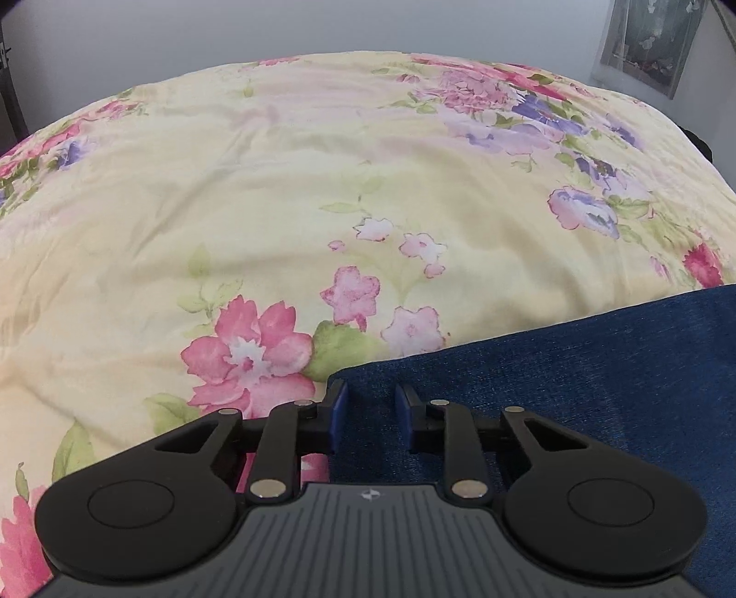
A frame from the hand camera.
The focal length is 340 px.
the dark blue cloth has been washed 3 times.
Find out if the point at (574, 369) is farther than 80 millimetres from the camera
yes
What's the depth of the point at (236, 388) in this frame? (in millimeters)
151
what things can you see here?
black gripper, dark blue cloth, floral bedding, pale wall
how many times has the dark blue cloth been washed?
3 times
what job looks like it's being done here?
it looks like the gripper is handling or folding a dark blue cloth on a bed.
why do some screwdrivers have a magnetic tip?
it holds the screw in place so it doesn't fall off while you line it up.
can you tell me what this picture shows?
a black gripper is held over a dark blue piece of cloth lying on a cream floral bedspread, with a pale wall behind.
